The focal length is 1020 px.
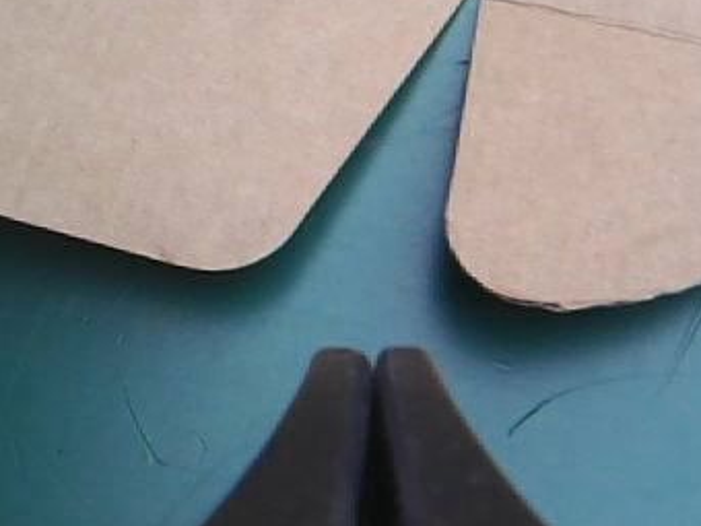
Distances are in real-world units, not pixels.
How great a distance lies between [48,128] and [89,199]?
0.021 metres

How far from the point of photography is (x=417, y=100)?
0.248 meters

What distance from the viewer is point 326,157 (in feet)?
0.773

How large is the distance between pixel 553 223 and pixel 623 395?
40 mm

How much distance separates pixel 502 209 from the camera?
230 millimetres

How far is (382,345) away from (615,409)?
0.053 m

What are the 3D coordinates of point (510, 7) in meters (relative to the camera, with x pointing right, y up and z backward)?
(0.040, 0.064, -0.251)

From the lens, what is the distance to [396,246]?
238 millimetres

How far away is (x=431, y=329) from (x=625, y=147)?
6.2 centimetres

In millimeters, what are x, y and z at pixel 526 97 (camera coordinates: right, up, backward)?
(42, 40, -242)

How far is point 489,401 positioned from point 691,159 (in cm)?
7.3

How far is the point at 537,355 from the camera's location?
23.0cm

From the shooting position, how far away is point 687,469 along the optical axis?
224 millimetres

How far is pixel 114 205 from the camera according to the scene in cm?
22.8

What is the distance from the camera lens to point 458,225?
0.749ft

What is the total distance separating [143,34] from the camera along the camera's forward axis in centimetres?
24.3

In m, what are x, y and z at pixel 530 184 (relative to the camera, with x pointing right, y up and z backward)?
(0.041, 0.018, -0.233)
